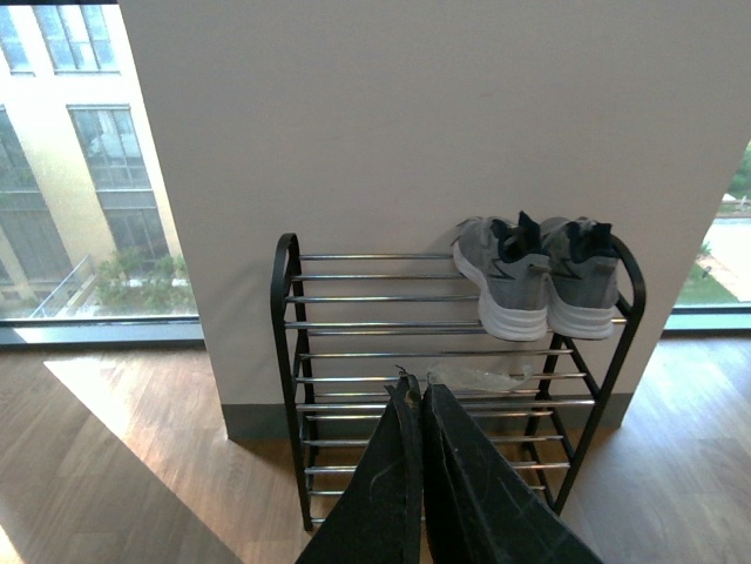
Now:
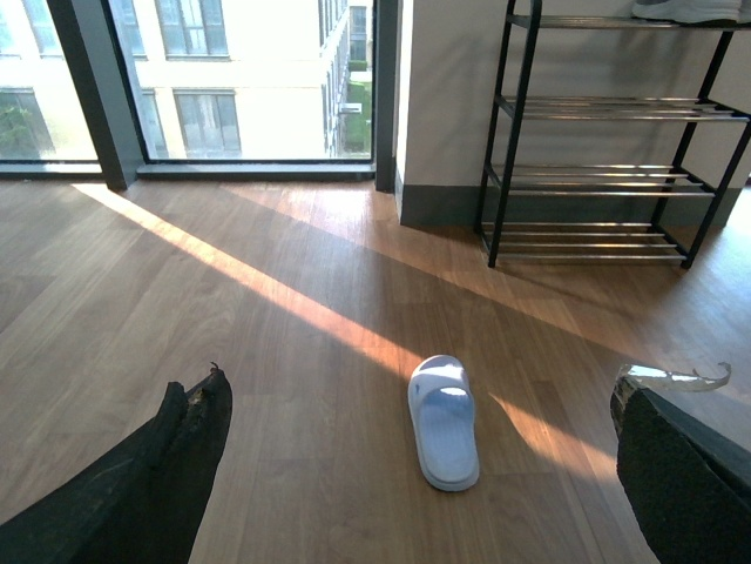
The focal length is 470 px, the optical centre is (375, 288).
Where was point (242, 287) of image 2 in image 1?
hidden
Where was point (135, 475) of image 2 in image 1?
on the gripper
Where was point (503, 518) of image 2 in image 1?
hidden
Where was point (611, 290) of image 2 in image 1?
hidden
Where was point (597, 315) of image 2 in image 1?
hidden
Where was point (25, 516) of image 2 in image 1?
on the gripper
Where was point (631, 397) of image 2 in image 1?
on the gripper
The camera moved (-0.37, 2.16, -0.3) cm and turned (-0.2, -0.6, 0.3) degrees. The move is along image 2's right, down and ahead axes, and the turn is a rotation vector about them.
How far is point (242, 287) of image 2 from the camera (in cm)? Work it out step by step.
In image 1: hidden, so can't triangulate
Depth: about 100.0 cm
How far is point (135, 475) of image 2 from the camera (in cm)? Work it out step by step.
In image 1: it moves with the camera, so can't triangulate
Depth: about 6.9 cm
